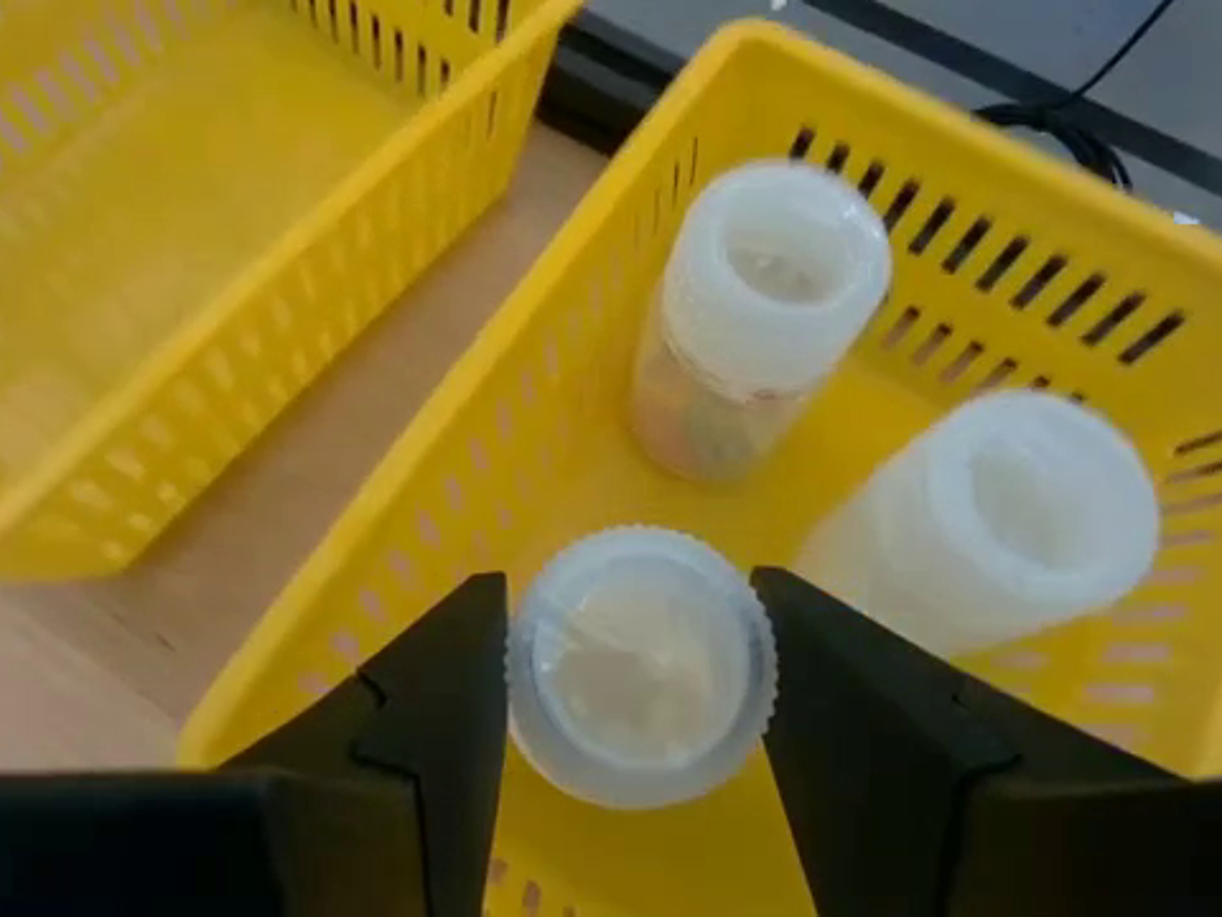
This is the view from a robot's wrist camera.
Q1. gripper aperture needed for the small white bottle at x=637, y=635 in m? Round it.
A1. 0.03m.

